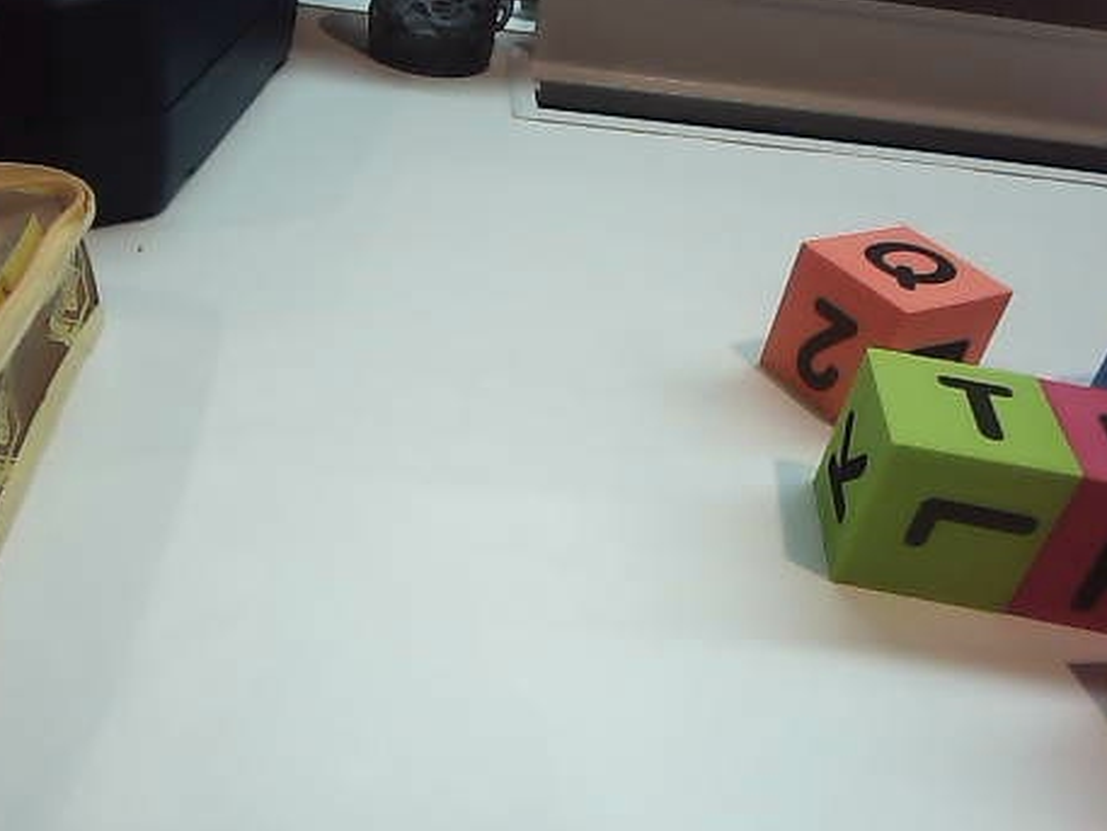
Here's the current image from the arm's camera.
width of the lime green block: 7 centimetres.
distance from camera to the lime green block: 29 centimetres.
